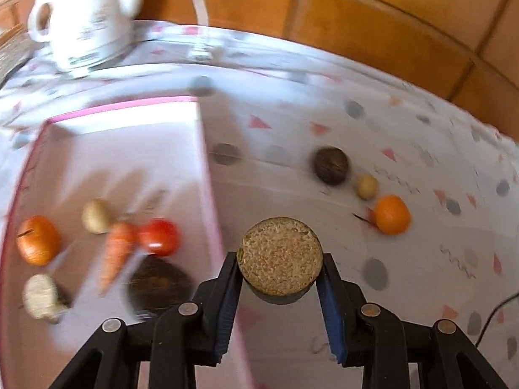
Query: In the camera image, which one lacks the other on its left side: the orange near x=393, y=214 or the tomato near x=159, y=237?
Result: The tomato
Query: Is there more horizontal room between the orange near x=393, y=214 and the left edge of the photo than between it and the right edge?
Result: Yes
Query: To help a person at the camera spot the tomato near x=159, y=237, should I tell them it's right or left of the dark fruit near x=332, y=165?
Result: Left
Query: Suppose the lens faces south horizontally: is the carrot more to the west or east of the image centre?
Result: East
Query: To widen the gap between the carrot and the halved fruit near x=279, y=261 by nudging only the halved fruit near x=279, y=261, which side of the halved fruit near x=279, y=261 do you touch, left or right, in the camera's view?
Result: Left
